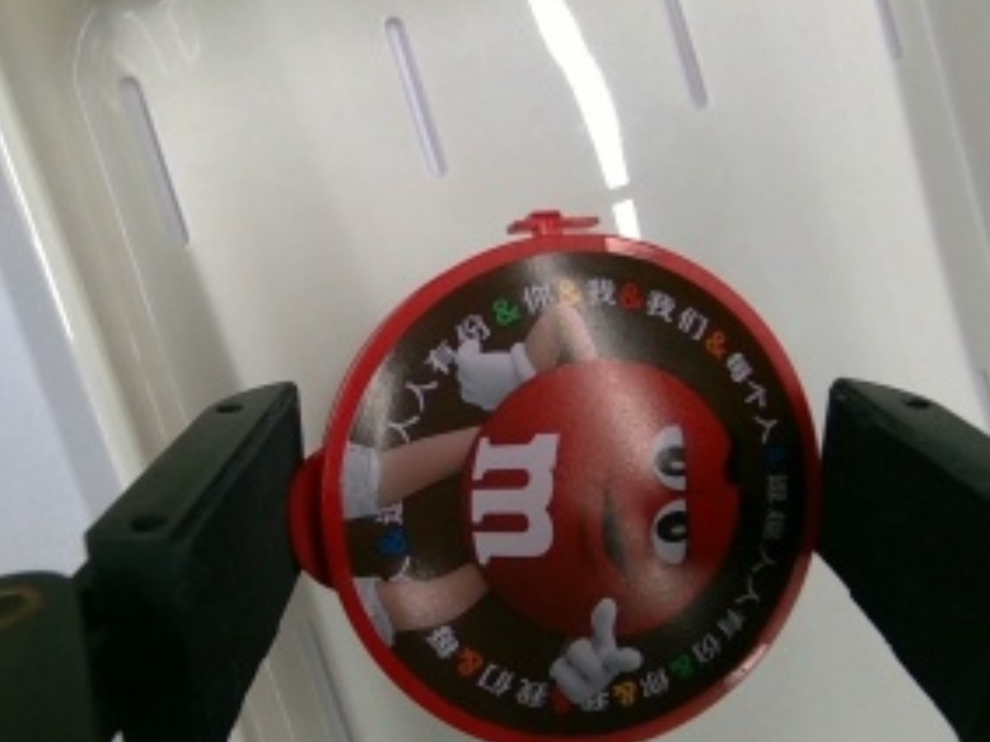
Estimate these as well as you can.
Query: The round red candy tin @ (554, 488): how wide? [cm]
Result: 5.2 centimetres or so.
